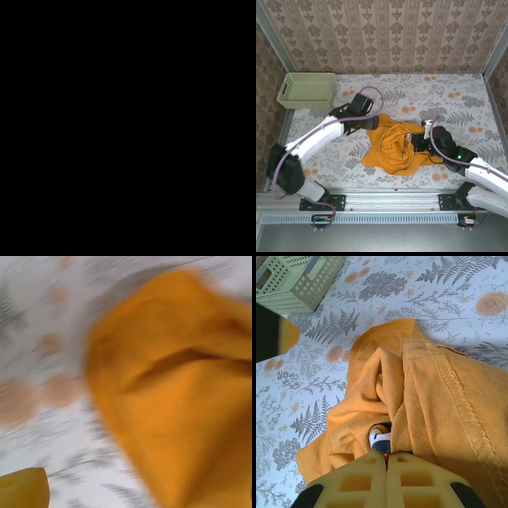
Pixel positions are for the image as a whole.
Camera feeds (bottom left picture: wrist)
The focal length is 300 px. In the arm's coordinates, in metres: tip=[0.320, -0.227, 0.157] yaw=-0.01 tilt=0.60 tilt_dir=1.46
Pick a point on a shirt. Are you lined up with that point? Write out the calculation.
Shirt: pixel (217, 386)
Where the gripper would land, going straight down: (135, 440)
Error right in the picture ≈ 0.067 m
Error up in the picture ≈ 0.043 m
Picture right, in the arm's axes = (cos(yaw), sin(yaw)) = (cos(-0.01), sin(-0.01)) = (1.000, -0.010)
Picture up, in the arm's axes = (-sin(yaw), cos(yaw)) = (0.010, 1.000)
Move = error right × picture right + error up × picture up = 0.067 × (1.000, -0.010) + 0.043 × (0.010, 1.000) = (0.067, 0.042) m
Goal = tip + move = (0.320, -0.227) + (0.067, 0.042) = (0.387, -0.185) m
Length of the move = √(0.067² + 0.042²) = 0.079 m
Lined up (within 0.02 m)? 0.079 ≥ 0.02, so no
